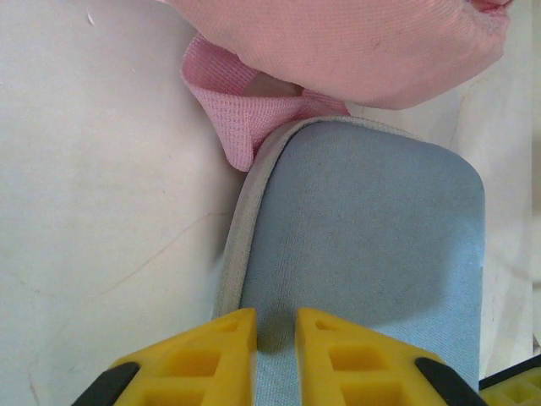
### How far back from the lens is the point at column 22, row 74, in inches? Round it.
The point at column 22, row 74 sits about 3 inches away.

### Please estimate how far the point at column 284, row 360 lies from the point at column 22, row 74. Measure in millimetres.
Estimated: 99 millimetres.

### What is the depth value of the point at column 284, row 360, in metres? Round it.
Approximately 0.09 metres.

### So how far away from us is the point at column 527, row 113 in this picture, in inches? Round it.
The camera is 18 inches from the point at column 527, row 113.

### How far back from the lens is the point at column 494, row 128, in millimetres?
Looks like 349 millimetres.

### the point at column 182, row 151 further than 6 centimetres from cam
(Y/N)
Y.

